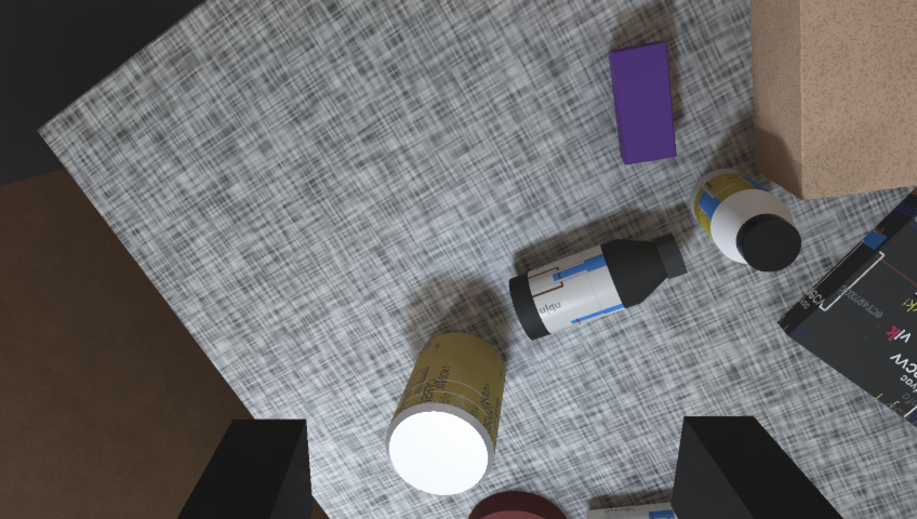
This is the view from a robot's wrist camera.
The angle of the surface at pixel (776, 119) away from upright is 0 deg.
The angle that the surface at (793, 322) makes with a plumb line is 1 deg.
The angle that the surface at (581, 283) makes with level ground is 28 deg.
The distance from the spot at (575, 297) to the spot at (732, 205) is 11.6 centimeters.
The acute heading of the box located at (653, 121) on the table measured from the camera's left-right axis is 78 deg.
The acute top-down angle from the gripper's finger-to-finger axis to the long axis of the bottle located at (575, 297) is 26 deg.
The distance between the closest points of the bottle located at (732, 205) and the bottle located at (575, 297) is 1.9 centimeters.
